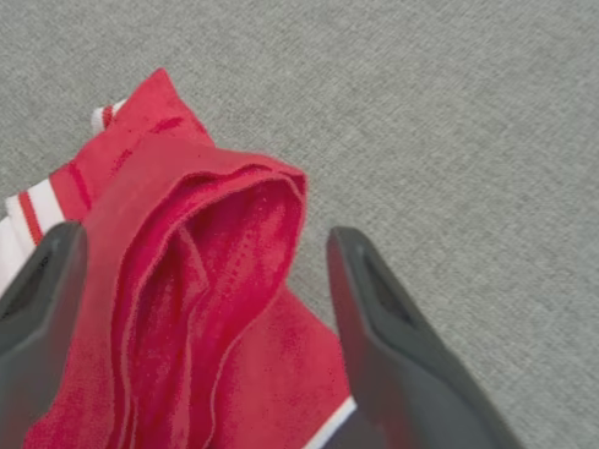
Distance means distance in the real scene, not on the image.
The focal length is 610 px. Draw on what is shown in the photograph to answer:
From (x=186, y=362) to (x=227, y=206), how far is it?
0.120 ft

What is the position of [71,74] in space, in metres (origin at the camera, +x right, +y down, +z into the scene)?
(-0.090, -0.060, 0.226)

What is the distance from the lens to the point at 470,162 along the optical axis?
218mm

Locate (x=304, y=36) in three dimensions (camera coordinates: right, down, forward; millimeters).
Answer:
(2, -73, 236)

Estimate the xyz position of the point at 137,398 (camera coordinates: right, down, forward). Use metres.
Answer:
(-0.034, 0.037, 0.126)

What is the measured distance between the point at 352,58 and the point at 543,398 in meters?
0.13

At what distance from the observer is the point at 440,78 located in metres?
0.23

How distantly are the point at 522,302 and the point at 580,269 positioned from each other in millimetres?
22

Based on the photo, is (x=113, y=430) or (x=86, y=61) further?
(x=86, y=61)

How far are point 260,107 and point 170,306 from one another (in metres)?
0.11

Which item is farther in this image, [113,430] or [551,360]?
[551,360]

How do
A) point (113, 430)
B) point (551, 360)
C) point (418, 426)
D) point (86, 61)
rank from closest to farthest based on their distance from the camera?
point (418, 426), point (113, 430), point (551, 360), point (86, 61)

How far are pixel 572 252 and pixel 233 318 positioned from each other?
0.12 meters

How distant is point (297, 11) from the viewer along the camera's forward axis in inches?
9.49

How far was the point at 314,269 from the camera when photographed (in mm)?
198

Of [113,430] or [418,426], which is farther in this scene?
[113,430]

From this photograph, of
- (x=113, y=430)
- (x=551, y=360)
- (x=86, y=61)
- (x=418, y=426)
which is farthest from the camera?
(x=86, y=61)

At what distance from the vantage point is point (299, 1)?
0.798ft

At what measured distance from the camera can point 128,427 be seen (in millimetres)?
120

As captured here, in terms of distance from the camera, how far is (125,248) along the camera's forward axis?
0.403ft

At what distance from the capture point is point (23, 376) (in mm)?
75

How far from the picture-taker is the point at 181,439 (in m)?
0.13

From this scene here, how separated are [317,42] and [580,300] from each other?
12.5cm
